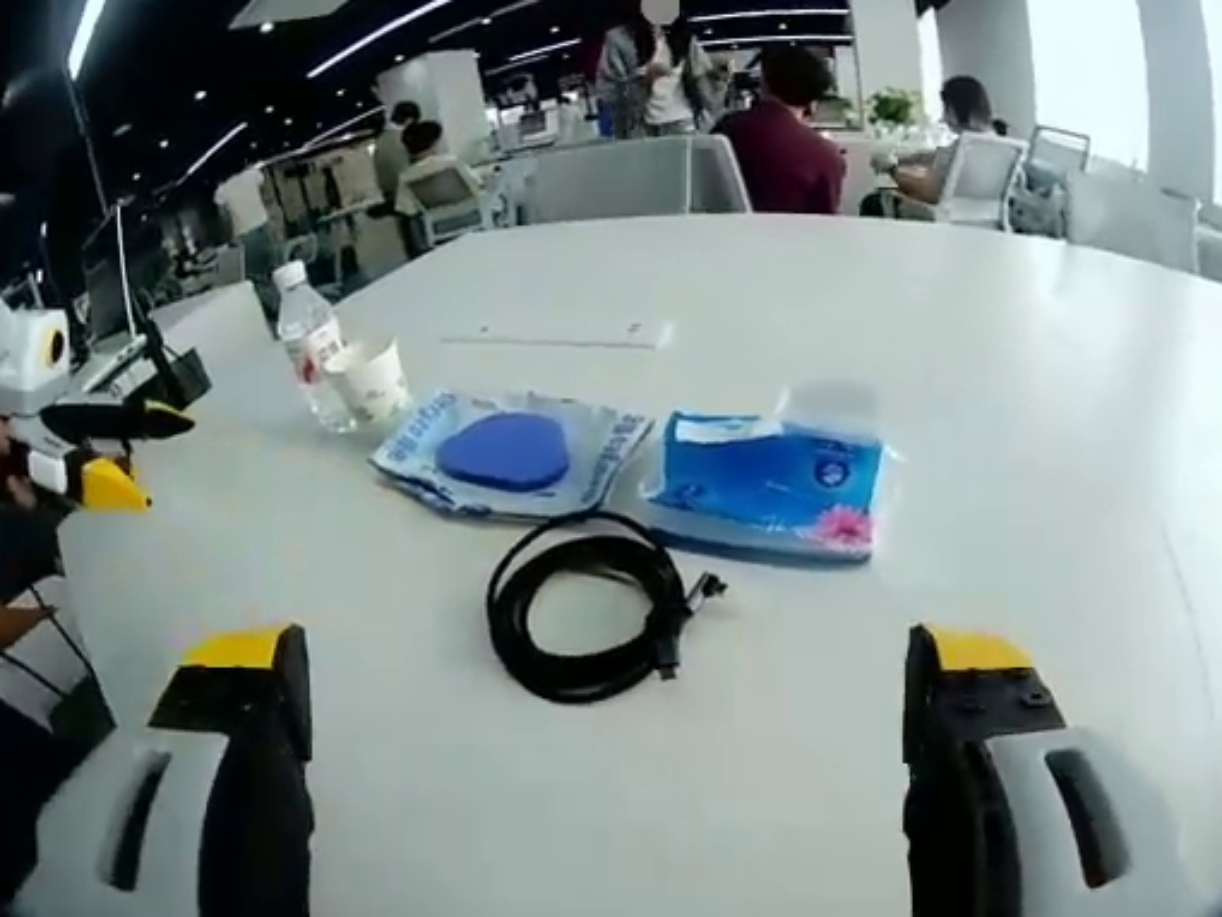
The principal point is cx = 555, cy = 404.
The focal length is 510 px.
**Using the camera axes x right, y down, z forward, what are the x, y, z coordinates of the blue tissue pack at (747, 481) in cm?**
9.5, 4.7, 29.8

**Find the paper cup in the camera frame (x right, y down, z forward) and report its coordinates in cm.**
-20.7, -2.8, 42.7

